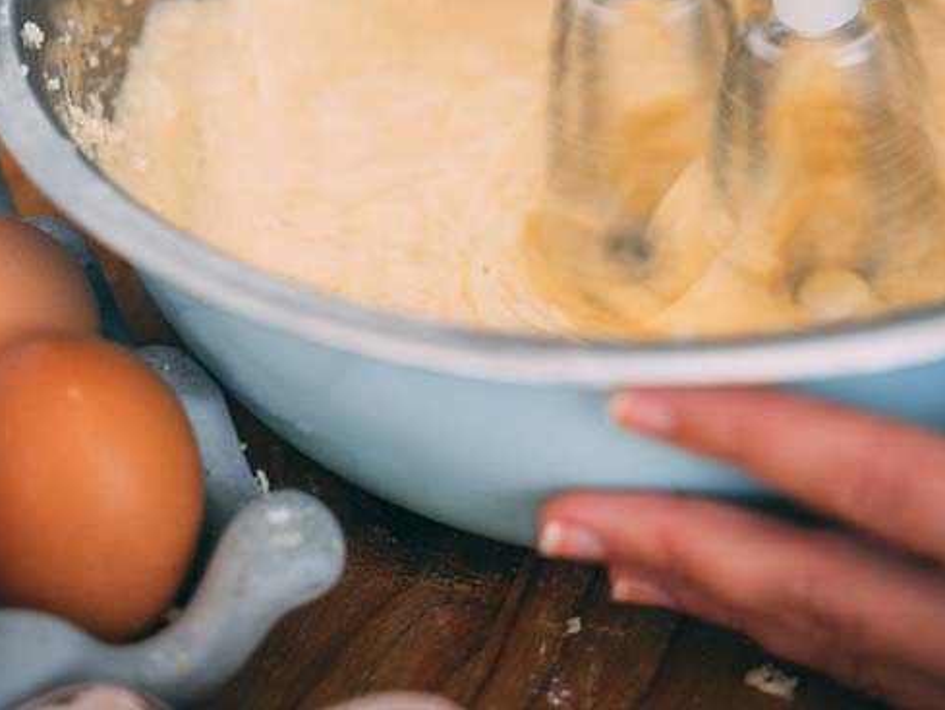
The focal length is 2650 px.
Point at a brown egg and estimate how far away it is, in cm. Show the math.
Position in the image: (78, 486)
Edge pixels: (35, 343), (120, 637)
Span in pixels = sqrt((120 - 35)^2 + (637 - 343)^2) = 306 px
Real span: about 5.3 cm
Depth = focal length * real span / span in pixels = 2650 * 5.3 / 306 = 45.9 cm
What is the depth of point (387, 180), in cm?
60.9
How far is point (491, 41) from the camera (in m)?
0.646
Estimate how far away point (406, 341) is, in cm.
43.4
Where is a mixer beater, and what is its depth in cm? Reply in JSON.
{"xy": [625, 57], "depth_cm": 55.0}
